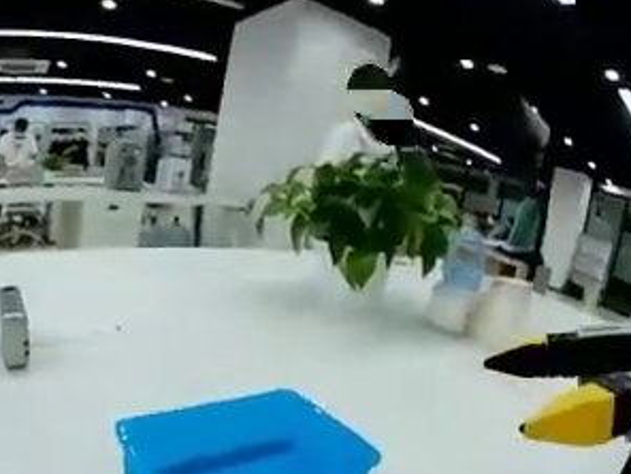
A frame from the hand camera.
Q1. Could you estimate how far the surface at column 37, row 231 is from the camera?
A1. 4058 millimetres

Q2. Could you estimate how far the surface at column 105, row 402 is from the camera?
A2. 388 millimetres

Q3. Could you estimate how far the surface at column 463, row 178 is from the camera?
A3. 4925 millimetres

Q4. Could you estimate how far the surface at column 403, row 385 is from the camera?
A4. 560 millimetres

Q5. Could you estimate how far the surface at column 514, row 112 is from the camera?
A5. 1896 millimetres

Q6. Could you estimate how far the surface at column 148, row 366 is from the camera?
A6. 485 millimetres

